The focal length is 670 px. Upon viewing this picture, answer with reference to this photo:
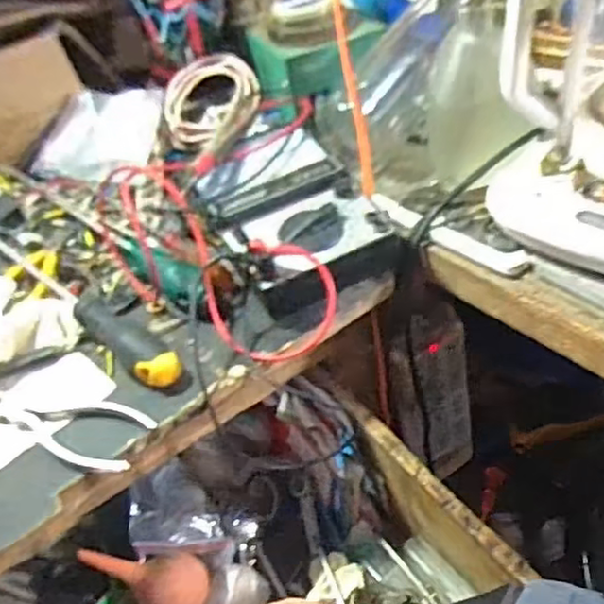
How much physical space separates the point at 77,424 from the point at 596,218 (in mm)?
367

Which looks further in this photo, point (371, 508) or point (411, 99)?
point (411, 99)

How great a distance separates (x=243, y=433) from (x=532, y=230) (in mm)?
288

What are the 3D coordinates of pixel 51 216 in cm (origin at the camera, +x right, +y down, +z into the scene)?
(-20.4, -6.4, 62.4)

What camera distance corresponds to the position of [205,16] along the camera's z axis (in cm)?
67.6

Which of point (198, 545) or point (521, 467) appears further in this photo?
point (521, 467)

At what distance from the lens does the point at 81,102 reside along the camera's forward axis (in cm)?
67.3

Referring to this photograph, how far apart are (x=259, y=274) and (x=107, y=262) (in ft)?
0.514

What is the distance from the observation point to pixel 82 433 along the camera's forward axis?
452 mm

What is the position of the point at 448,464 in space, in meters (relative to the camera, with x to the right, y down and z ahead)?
(0.166, 0.184, 0.712)

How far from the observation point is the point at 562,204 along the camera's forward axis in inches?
17.82

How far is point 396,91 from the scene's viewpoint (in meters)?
0.615

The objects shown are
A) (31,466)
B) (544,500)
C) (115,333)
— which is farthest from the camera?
(544,500)

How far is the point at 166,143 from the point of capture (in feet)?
2.100

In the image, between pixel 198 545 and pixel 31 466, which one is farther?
pixel 198 545

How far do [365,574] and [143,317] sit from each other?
256mm

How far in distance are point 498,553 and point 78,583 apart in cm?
32.3

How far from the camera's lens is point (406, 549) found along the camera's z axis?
51.9 cm

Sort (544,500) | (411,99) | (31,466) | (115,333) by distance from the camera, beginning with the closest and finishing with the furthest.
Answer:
(31,466) → (115,333) → (411,99) → (544,500)

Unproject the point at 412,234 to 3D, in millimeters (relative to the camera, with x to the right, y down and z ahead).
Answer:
(88, -47, 517)

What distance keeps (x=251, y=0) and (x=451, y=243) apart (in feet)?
1.316

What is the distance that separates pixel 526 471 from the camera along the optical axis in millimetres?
727

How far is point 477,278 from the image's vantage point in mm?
480
